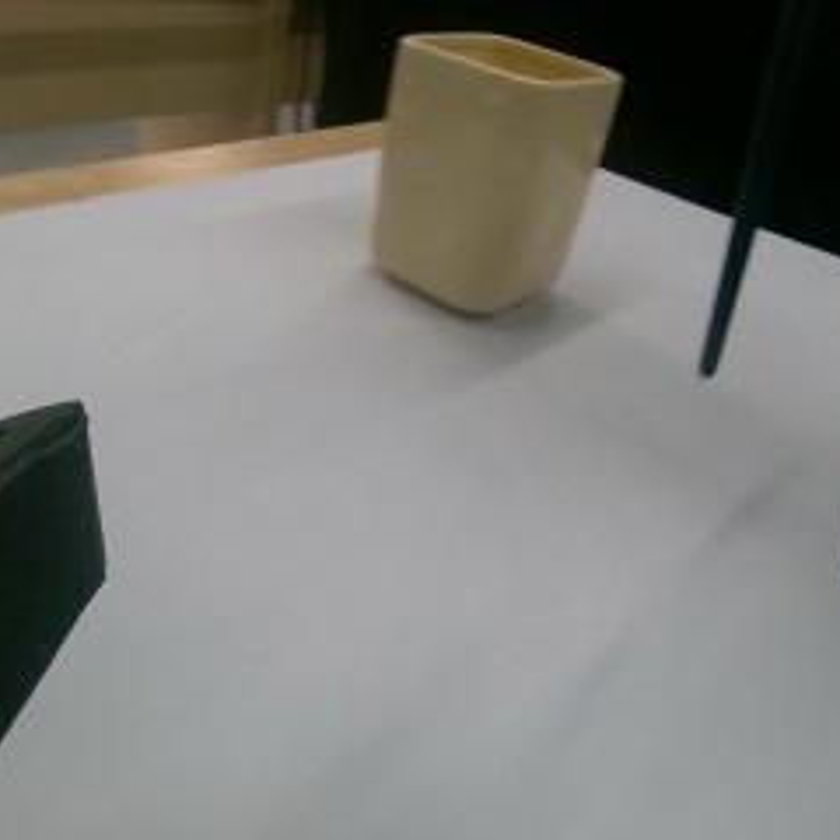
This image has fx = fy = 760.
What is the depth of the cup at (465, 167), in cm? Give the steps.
Physical size ≈ 9.8 cm
Edge pixels: (382, 139), (581, 206)
Size in pixels = sqrt((581 - 382)^2 + (206 - 139)^2) = 210 px
Distance = focal length * physical size / size in pixels = 760 * 9.8 / 210 = 35.5 cm
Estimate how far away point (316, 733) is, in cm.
18.5
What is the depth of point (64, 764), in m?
0.168
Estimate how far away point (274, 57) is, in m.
1.837
